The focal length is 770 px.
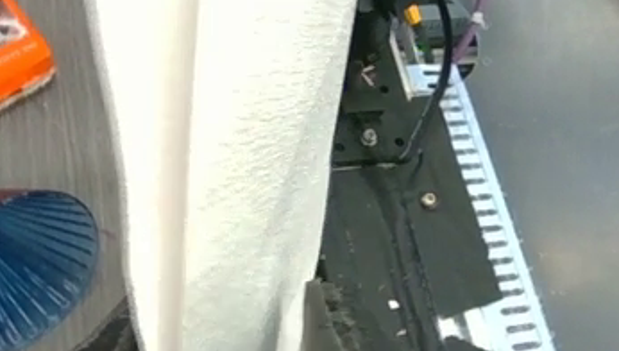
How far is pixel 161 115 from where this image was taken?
86mm

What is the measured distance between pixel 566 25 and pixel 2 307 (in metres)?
0.439

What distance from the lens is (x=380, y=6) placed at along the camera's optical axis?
0.438 m

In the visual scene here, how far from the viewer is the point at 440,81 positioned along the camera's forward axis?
497mm

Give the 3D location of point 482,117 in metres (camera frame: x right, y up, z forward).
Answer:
(0.116, 0.039, 0.533)

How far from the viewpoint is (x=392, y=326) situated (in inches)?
4.34

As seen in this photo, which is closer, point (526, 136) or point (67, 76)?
point (67, 76)

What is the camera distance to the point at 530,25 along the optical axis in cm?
58.1

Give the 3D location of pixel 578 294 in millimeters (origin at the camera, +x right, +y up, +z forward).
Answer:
(165, -73, 484)

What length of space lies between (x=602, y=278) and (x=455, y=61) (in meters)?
0.174

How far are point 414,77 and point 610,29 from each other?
0.172 meters

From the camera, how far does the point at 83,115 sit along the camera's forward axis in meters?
0.474

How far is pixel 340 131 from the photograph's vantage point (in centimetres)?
49.2

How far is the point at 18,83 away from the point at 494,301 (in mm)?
315

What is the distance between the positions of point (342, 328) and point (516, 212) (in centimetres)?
40.5

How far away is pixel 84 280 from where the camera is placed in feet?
1.352

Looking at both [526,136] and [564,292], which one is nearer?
[564,292]

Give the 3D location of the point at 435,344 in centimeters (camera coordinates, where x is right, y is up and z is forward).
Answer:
(7.2, -9.8, 44.9)

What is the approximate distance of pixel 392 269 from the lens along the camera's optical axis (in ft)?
1.522

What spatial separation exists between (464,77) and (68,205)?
292 mm
